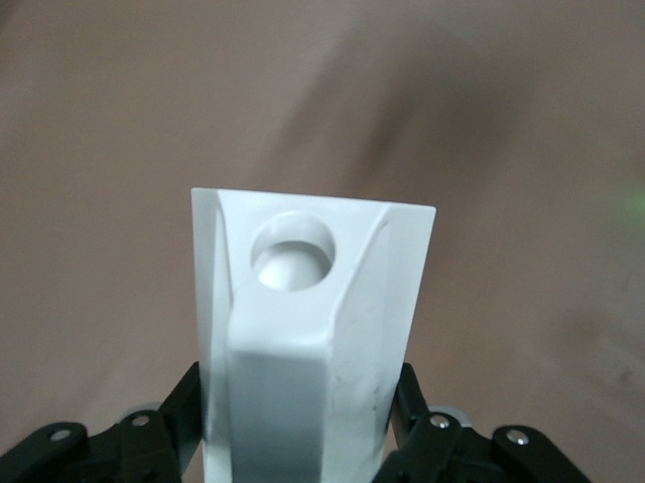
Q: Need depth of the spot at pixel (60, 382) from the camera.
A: 49cm.
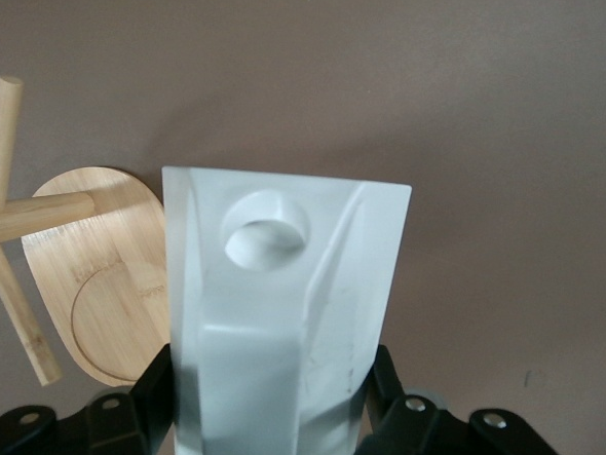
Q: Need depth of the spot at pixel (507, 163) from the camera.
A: 41cm.
